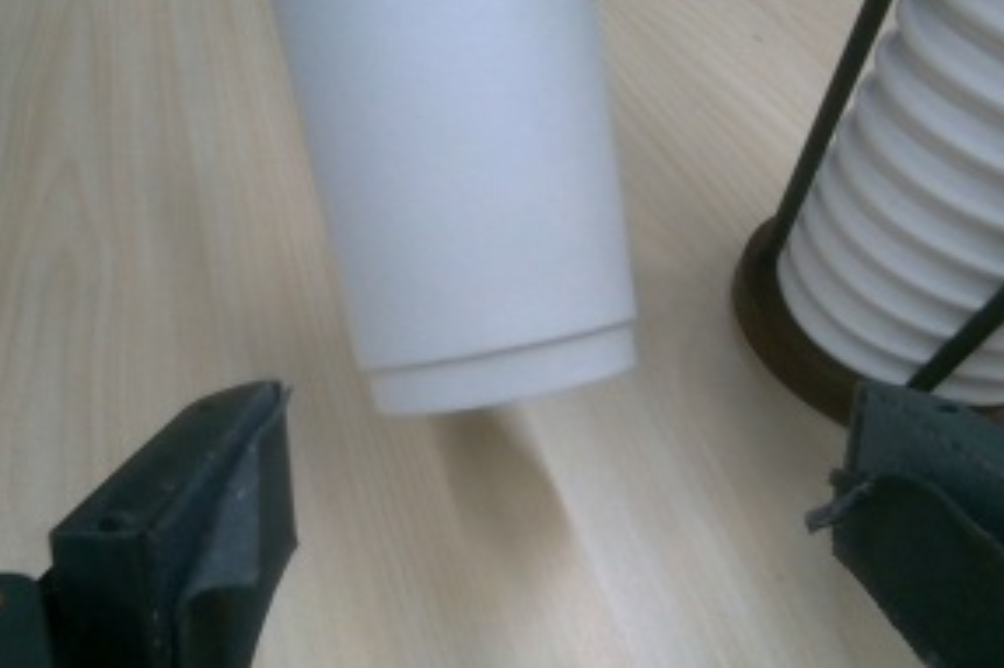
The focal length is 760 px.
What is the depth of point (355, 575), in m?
0.185
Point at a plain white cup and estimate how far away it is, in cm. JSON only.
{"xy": [442, 43], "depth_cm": 12.9}
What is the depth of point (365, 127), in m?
0.136
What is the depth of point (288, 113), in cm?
30.7
